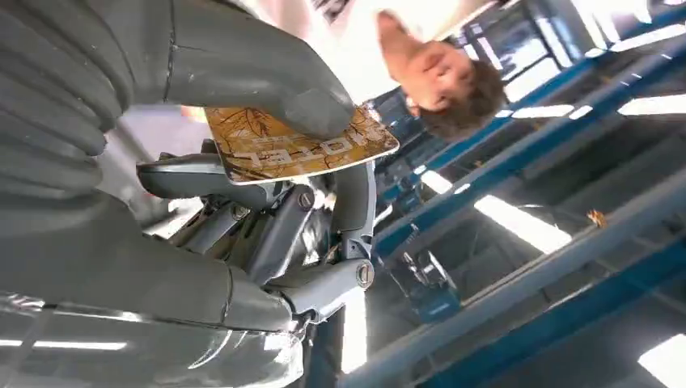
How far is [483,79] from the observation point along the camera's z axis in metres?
0.722
